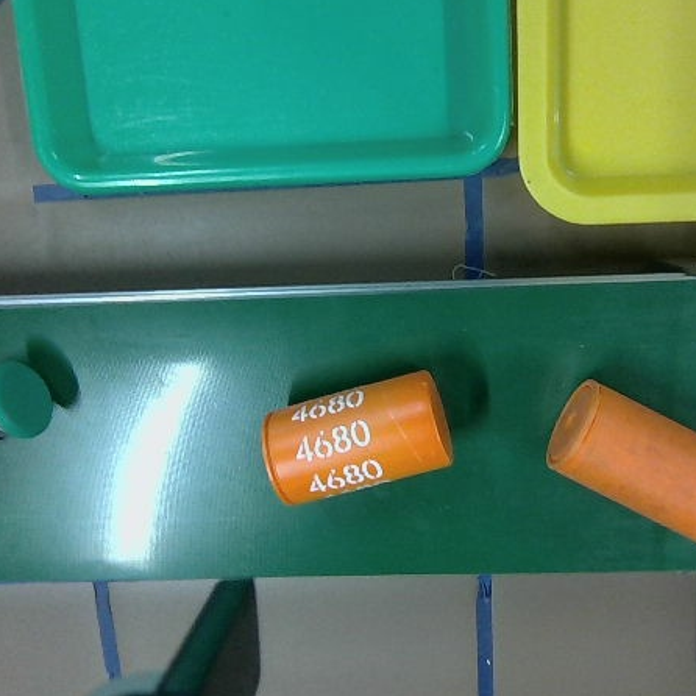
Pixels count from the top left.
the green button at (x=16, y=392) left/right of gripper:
left
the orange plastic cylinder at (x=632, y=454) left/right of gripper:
right
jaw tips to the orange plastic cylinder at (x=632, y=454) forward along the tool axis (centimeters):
16
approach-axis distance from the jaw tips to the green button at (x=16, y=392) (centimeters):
19
